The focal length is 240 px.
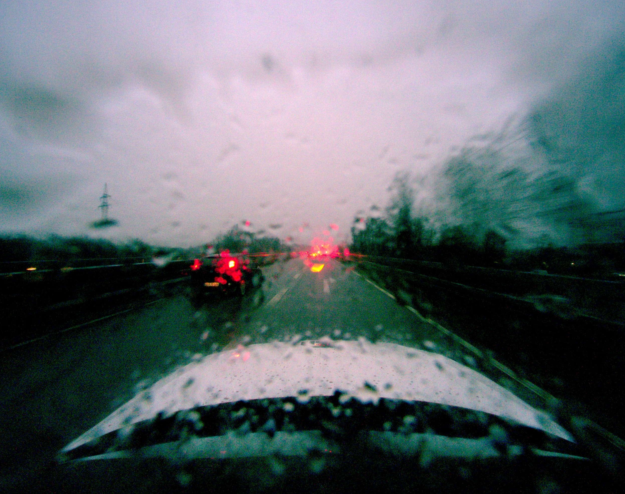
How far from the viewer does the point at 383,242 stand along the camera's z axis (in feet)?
97.4

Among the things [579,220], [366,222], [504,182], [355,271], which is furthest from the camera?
[366,222]

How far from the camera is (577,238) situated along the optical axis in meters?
7.05

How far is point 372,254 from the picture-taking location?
1289 inches

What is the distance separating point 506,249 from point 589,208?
3973 millimetres

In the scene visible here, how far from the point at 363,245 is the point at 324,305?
35609mm

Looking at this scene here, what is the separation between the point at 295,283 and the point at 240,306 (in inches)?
177

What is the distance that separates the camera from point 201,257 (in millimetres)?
6890

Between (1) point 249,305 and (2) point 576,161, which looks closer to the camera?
(1) point 249,305

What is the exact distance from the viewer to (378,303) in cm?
689

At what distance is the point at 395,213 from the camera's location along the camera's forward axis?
20.0 m

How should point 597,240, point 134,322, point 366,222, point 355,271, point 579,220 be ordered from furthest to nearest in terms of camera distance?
point 366,222 → point 355,271 → point 597,240 → point 579,220 → point 134,322

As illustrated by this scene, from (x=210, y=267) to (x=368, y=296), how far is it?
190 inches

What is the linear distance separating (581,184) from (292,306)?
9.37m

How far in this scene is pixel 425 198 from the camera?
2341 cm

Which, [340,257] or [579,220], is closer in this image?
[579,220]

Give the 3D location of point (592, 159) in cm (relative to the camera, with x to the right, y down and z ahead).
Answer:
(820, -253, 696)

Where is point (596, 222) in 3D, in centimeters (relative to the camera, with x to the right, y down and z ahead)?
(705, -60, 590)

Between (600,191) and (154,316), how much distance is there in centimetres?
1270

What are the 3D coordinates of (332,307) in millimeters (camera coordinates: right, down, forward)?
(550, 1636, 6658)

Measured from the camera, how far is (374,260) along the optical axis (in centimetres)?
1623

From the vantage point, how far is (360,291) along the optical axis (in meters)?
8.41

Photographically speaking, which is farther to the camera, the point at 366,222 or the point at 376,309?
the point at 366,222
